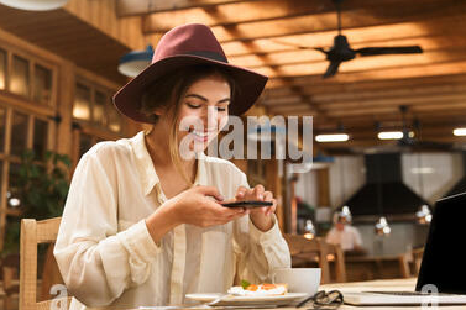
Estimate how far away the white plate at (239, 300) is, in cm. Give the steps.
Edges: (185, 298), (306, 298)
Real size: about 20.5 cm
Size in the image = 306 - 185 = 121 px
Focal length: about 560 px
Distance = focal length * real size / size in the image = 560 * 20.5 / 121 = 94.9 cm
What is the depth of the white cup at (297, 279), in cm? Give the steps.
Edges: (273, 281), (321, 281)
Real size: about 9.4 cm
Size in the image = 321 - 273 = 48 px
Distance = focal length * real size / size in the image = 560 * 9.4 / 48 = 109.7 cm
